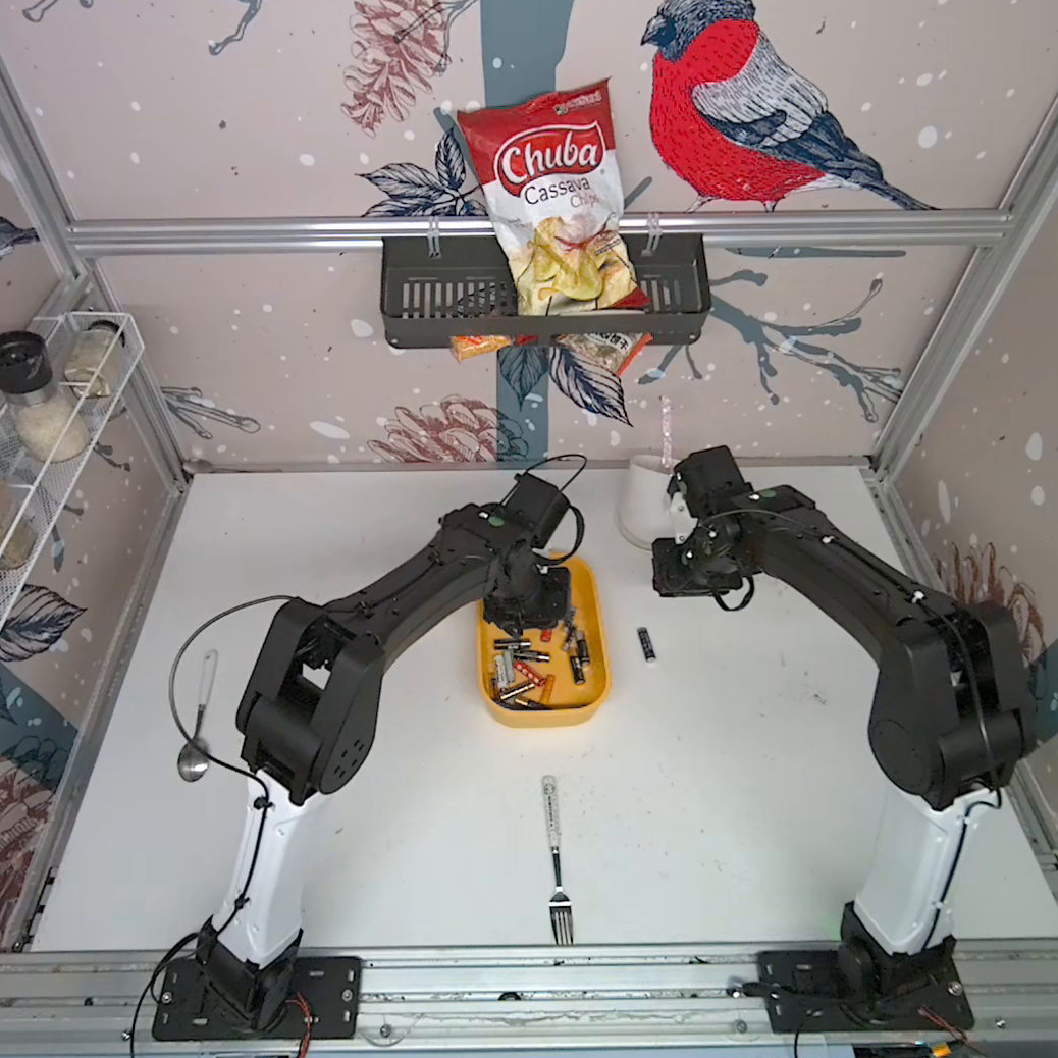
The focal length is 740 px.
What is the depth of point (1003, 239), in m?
0.945
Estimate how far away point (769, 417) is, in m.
1.237
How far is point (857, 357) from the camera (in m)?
1.160
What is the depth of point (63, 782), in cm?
94.7
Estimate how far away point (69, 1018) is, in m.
0.744
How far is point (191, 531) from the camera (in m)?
1.173
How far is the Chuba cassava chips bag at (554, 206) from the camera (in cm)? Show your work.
Edge pixels: (534, 95), (573, 316)
Physical span: about 24.7 cm
Apparent span = sqrt((573 - 534)^2 + (316 - 95)^2) = 224 px
Depth = focal length * physical span / apparent span = 740 * 24.7 / 224 = 81.6 cm
